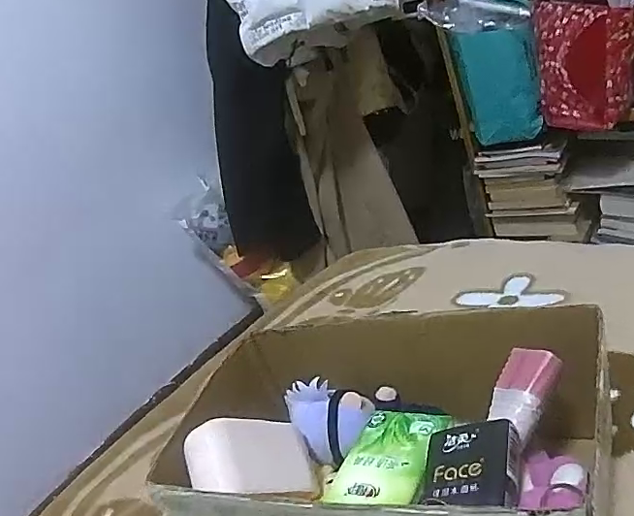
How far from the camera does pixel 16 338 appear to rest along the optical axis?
1.163m

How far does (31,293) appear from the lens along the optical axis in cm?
118.4

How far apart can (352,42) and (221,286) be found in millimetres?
677

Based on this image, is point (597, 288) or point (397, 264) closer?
point (597, 288)

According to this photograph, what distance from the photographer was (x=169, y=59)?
4.500ft

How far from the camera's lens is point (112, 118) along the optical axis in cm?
129.3

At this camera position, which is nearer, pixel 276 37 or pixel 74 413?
pixel 276 37

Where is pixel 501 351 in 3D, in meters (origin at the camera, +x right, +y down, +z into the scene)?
(0.110, 0.055, 0.343)

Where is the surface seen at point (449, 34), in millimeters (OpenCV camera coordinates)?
(239, -453, 1118)

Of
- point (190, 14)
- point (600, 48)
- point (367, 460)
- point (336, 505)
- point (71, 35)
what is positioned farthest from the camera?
point (190, 14)

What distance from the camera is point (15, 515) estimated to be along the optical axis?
112.7 centimetres

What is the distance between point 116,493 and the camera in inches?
19.93

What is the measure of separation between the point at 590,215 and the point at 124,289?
3.436 feet

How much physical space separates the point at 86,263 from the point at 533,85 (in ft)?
3.261

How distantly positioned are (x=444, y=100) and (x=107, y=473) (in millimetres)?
1121

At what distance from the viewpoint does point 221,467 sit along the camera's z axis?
31.2cm

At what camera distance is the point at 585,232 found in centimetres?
119.3

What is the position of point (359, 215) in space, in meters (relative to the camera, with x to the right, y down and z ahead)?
(0.094, -0.096, 1.360)

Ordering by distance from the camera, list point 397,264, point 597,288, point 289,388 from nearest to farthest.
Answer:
point 289,388
point 597,288
point 397,264

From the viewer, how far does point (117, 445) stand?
1.968ft

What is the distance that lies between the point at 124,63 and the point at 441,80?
73.9 cm

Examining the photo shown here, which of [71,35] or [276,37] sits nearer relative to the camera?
[276,37]

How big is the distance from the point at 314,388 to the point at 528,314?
0.471 ft
